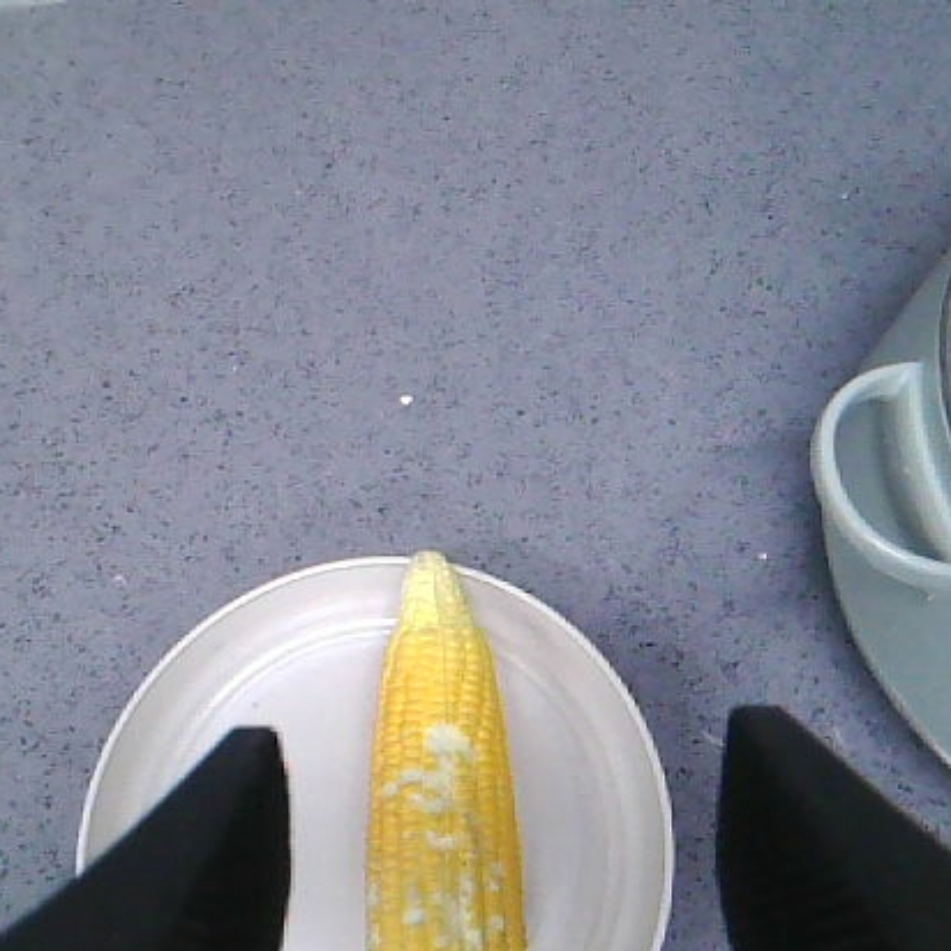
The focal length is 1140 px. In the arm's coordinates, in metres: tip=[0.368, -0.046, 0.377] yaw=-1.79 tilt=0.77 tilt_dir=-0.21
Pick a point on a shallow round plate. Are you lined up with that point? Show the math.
Shallow round plate: at (289, 659)
Where the gripper would land, going straight down: (485, 919)
Error right in the image ≈ -0.072 m
Error up in the image ≈ 0.090 m
Image right, in the arm's axes = (cos(yaw), sin(yaw)) = (cos(-1.79), sin(-1.79)) = (-0.217, -0.976)
Image up, in the arm's axes = (-sin(yaw), cos(yaw)) = (0.976, -0.217)
Move = error right × image right + error up × image up = -0.072 × (-0.217, -0.976) + 0.090 × (0.976, -0.217) = (0.103, 0.051) m
Target = tip + move = (0.368, -0.046) + (0.103, 0.051) = (0.471, 0.005) m
Distance to move = √(0.103² + 0.051²) = 0.115 m
Lined up (within 0.02 m)? 0.115 ≥ 0.02, so no
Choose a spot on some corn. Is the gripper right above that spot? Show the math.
Corn: at (448, 945)
Where the gripper would land, going straight down: (485, 919)
Error right in the image ≈ -0.012 m
Error up in the image ≈ -0.008 m
Image right, in the arm's axes = (cos(yaw), sin(yaw)) = (cos(-1.79), sin(-1.79)) = (-0.217, -0.976)
Image up, in the arm's axes = (-sin(yaw), cos(yaw)) = (0.976, -0.217)
Move = error right × image right + error up × image up = -0.012 × (-0.217, -0.976) + (-0.008) × (0.976, -0.217) = (-0.005, 0.013) m
Target = tip + move = (0.368, -0.046) + (-0.005, 0.013) = (0.363, -0.033) m
Distance to move = √((-0.005)² + 0.013²) = 0.014 m
Lined up (within 0.02 m)? 0.014 < 0.02, so yes
